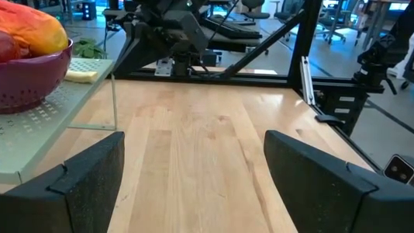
Prompt: With 280 millimeters more along my pointing direction, would I still be short of the colander bowl at pixel (x=5, y=86)?
Response: no

Prompt: For the next grasp on the colander bowl at pixel (x=5, y=86), shift left or shift right?
Response: left

